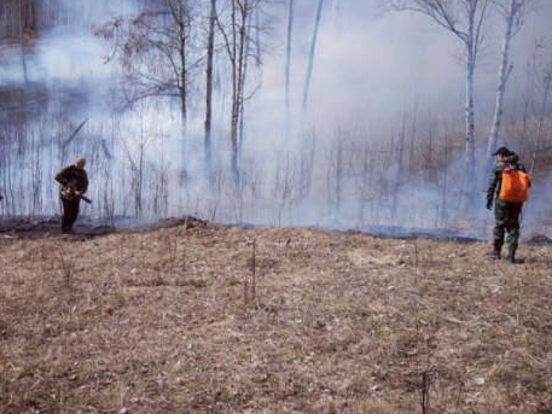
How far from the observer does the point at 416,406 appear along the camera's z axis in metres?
3.76

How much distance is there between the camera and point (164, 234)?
9.58 m

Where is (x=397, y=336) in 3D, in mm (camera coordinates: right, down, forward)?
(1270, 1351, 4986)

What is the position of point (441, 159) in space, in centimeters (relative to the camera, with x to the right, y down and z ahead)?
(625, -178, 1821)

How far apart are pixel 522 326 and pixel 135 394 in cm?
415

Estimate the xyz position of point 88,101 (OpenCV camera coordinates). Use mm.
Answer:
(-8753, -4912, 21556)

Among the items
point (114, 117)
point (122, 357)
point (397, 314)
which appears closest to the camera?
point (122, 357)

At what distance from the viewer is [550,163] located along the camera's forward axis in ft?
57.9

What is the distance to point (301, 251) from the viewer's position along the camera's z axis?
8.41m

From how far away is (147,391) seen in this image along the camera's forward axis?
3891 mm

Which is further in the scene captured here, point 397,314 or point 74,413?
point 397,314

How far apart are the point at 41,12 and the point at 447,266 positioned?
39.8 metres

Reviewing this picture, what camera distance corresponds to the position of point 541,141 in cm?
1929

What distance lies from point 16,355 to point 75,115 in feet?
55.0

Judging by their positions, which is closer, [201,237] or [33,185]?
[201,237]

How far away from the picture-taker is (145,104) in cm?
1748

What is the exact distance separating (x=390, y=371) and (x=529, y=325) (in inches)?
81.4

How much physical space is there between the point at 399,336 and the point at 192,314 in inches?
92.9

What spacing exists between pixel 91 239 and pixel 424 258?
658 cm

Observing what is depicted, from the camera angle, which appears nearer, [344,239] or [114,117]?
[344,239]

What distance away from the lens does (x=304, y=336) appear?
4994 millimetres

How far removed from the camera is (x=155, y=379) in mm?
4084

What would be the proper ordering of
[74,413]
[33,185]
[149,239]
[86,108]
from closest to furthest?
[74,413]
[149,239]
[33,185]
[86,108]
